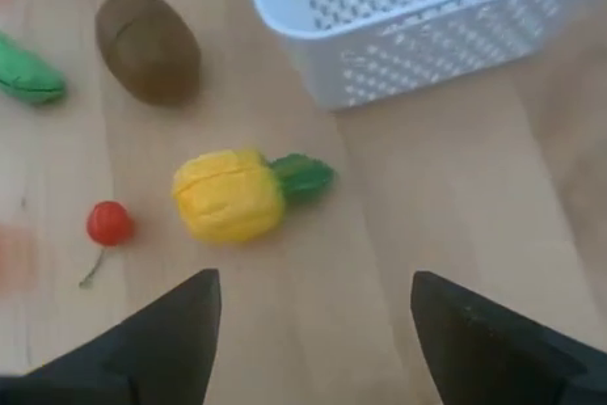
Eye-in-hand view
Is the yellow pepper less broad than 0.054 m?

Yes.

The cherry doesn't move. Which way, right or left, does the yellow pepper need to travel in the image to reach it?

Left.

